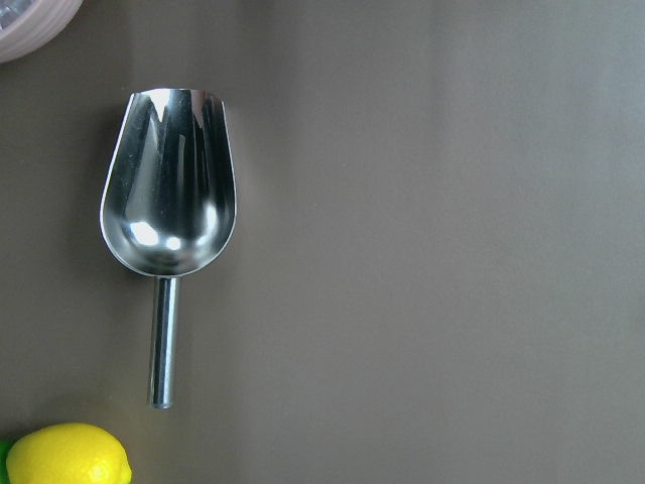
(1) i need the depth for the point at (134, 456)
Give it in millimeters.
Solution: About 399 millimeters
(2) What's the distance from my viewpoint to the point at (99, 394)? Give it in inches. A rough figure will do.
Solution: About 15 inches
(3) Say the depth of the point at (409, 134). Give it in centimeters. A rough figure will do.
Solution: About 38 centimeters
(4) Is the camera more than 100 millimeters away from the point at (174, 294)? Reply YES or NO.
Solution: YES
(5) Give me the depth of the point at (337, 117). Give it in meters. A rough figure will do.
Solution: About 0.38 meters
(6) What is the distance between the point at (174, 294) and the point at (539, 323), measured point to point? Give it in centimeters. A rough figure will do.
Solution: About 31 centimeters
